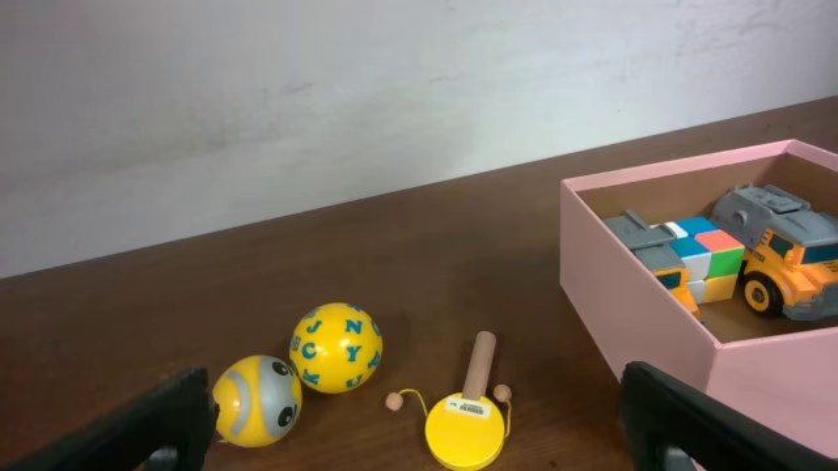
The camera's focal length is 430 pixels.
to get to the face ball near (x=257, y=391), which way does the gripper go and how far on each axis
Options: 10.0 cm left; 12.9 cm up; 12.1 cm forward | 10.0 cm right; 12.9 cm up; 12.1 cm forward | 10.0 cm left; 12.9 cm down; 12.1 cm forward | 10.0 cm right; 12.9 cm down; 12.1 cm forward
10.0 cm left; 12.9 cm down; 12.1 cm forward

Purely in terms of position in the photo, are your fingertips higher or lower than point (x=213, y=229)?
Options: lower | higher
lower

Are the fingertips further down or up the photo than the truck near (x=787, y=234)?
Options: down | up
down

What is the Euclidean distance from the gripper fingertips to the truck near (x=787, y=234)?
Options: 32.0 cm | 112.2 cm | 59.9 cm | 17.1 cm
32.0 cm

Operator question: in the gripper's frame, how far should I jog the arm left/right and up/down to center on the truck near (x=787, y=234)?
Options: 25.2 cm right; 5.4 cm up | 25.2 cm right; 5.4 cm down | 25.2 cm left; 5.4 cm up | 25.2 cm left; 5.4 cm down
25.2 cm right; 5.4 cm down

